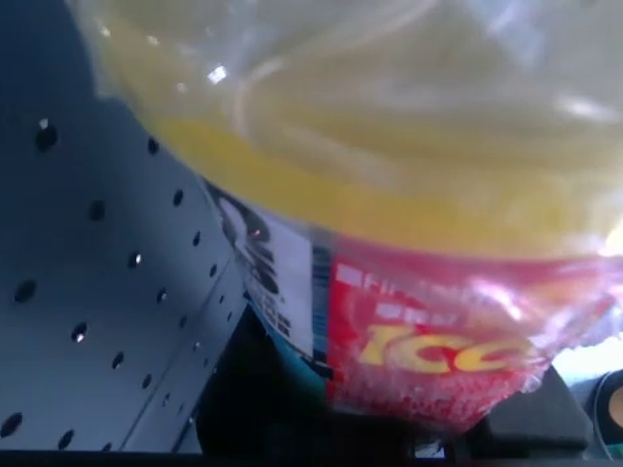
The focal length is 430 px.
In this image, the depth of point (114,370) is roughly 135mm.
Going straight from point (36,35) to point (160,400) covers 138mm.
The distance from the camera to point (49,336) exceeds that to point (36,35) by 25mm.
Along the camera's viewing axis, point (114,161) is 108mm out.
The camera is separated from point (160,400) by 171mm.
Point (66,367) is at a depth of 114mm.
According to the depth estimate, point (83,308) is 113mm from the camera.
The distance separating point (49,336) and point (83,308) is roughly 11mm.
